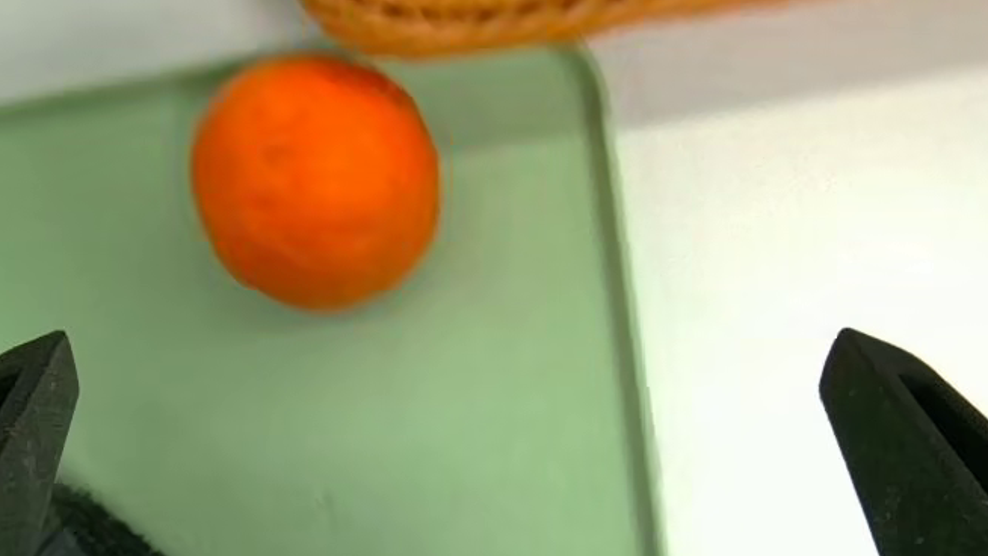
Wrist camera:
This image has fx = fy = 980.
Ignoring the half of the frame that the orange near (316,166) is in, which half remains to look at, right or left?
Right
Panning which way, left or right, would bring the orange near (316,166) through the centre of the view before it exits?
Left
